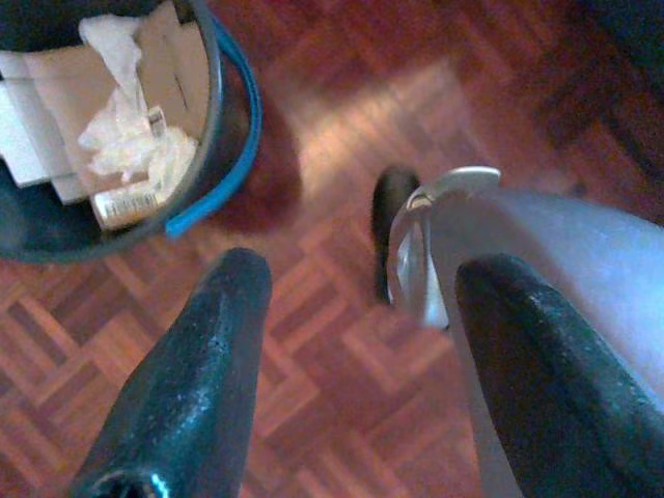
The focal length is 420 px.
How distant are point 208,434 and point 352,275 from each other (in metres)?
0.569

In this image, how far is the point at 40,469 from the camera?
679 millimetres

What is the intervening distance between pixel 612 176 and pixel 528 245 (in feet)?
1.881

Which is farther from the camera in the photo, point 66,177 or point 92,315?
point 92,315

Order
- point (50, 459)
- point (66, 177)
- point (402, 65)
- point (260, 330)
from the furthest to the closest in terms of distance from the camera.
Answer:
point (50, 459) → point (402, 65) → point (66, 177) → point (260, 330)

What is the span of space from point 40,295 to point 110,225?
289mm

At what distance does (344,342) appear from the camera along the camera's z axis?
63.3 centimetres

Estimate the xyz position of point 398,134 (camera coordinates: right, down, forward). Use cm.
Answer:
(10.1, -16.3, 60.0)

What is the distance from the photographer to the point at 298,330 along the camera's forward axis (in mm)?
636

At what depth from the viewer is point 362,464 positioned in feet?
2.134

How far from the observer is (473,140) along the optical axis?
0.594 metres

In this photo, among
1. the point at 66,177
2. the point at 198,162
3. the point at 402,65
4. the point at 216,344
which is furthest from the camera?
the point at 402,65

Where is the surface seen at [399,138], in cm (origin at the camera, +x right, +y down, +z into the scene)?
(10.3, -15.7, 60.0)

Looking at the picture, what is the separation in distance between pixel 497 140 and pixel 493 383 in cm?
57.9

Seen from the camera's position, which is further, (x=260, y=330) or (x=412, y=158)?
(x=412, y=158)

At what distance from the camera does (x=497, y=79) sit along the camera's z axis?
0.584 metres

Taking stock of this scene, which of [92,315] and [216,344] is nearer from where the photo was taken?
[216,344]

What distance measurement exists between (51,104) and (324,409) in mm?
541

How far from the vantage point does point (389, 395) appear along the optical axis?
0.637 metres

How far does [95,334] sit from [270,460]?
34.0 cm

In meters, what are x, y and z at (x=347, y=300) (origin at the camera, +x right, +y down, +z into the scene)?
(0.027, 0.080, 0.626)

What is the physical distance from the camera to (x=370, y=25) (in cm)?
59.0

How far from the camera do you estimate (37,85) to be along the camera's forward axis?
0.452 m
